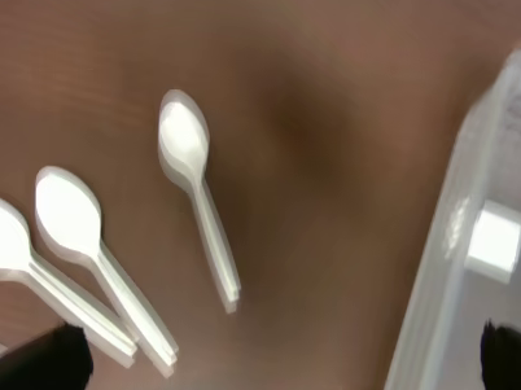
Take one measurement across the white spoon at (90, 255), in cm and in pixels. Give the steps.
Real span ≈ 15.5 cm
Edge pixels: (42, 168), (137, 341)
Apparent span = sqrt((137 - 42)^2 + (341 - 168)^2) = 197 px
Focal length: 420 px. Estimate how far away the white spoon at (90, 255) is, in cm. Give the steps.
Depth = focal length * real span / apparent span = 420 * 15.5 / 197 = 33.0 cm
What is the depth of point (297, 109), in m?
0.379
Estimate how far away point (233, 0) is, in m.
0.404
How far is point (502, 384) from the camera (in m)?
0.086
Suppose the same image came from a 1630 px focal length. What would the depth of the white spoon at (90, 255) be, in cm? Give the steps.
Depth = focal length * real span / apparent span = 1630 * 15.5 / 197 = 128.2 cm
